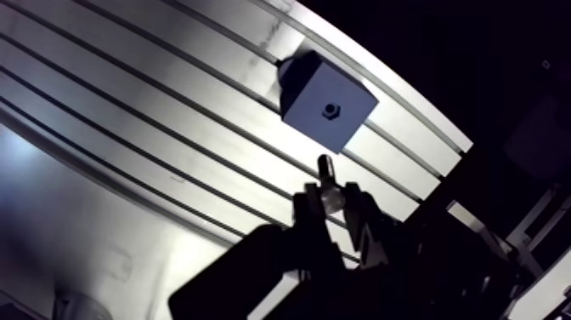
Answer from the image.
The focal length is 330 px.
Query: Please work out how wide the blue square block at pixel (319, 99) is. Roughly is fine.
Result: 76 mm wide.
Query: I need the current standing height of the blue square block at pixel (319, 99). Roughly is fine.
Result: It's 73 mm tall.
